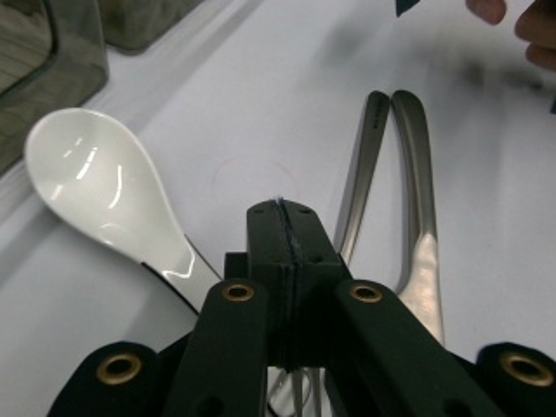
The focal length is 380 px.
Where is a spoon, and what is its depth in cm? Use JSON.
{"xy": [94, 179], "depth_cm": 14.8}
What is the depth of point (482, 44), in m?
0.281
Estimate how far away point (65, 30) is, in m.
0.146
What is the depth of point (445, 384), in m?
0.050
